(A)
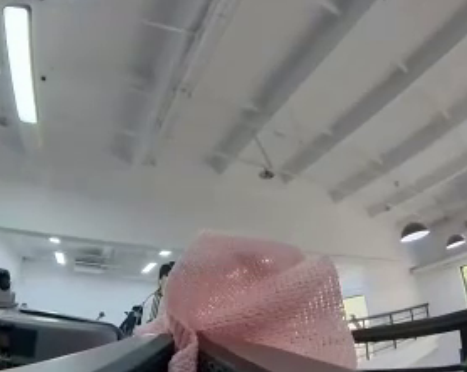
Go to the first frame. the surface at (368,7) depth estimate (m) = 2.21
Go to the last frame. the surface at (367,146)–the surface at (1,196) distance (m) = 5.96
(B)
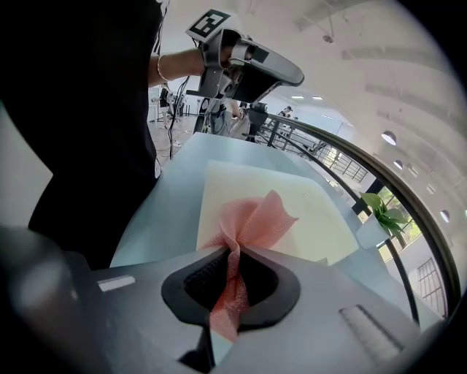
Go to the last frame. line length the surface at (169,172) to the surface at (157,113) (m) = 4.99
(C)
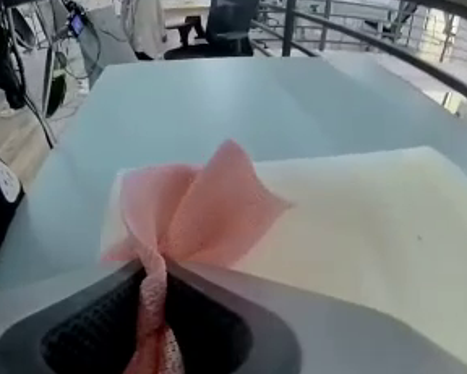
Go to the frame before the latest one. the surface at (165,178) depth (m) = 0.27
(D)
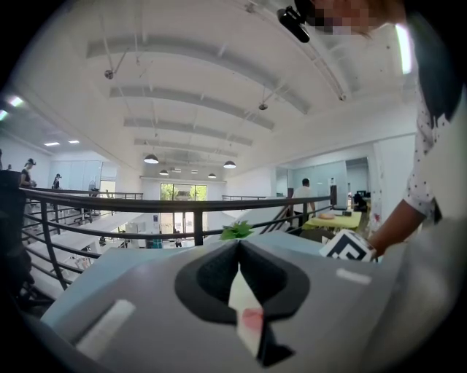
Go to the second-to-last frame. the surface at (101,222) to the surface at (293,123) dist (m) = 0.32
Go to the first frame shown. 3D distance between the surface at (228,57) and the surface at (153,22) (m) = 0.93
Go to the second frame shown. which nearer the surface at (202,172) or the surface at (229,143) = surface at (202,172)
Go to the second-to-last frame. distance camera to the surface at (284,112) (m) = 0.42
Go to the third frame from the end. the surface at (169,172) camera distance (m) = 0.29
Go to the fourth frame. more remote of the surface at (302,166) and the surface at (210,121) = surface at (302,166)
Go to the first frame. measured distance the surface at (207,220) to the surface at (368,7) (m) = 3.40
